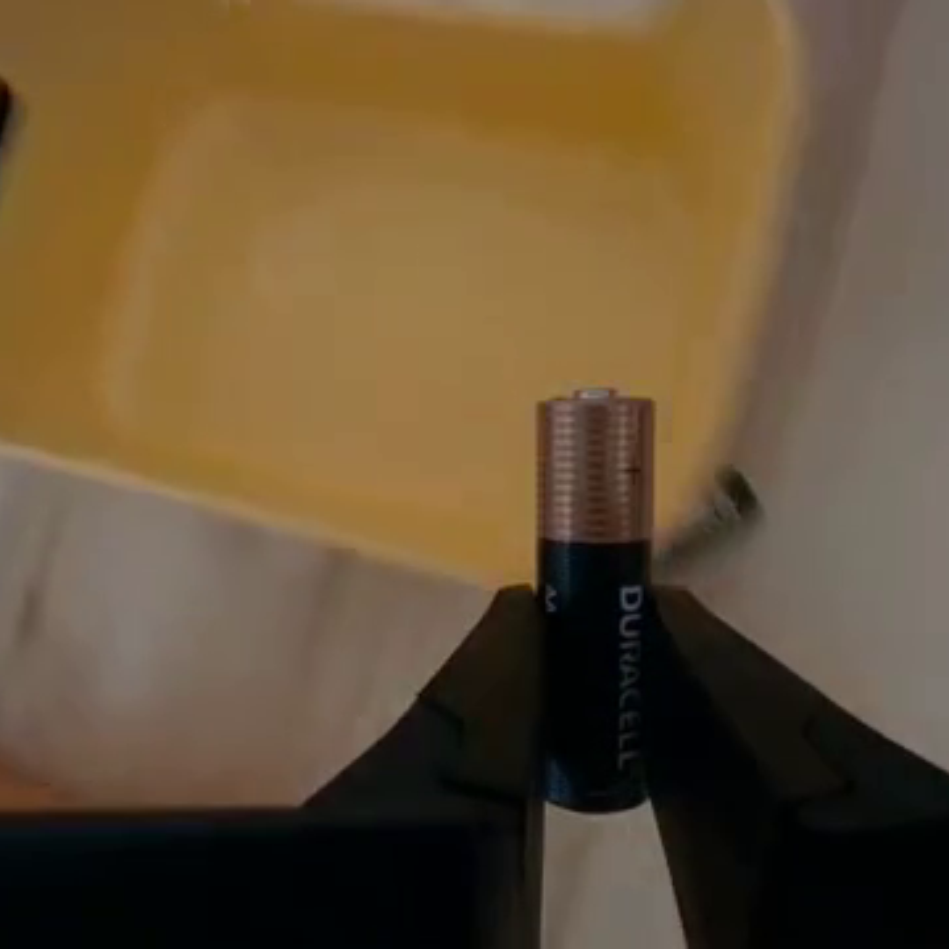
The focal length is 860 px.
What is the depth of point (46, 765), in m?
0.259
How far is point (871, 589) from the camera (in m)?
0.223
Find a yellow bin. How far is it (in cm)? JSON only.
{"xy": [267, 233], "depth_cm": 27.1}
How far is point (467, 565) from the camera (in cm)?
17.4
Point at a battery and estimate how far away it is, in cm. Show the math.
Location: (594, 423)
Edges: (592, 391), (603, 810)
Span in the image = √((603 − 592)² + (810 − 391)²) = 419 px
Real span ≈ 4.8 cm
Depth = focal length × real span / span in the image = 860 × 4.8 / 419 = 9.9 cm
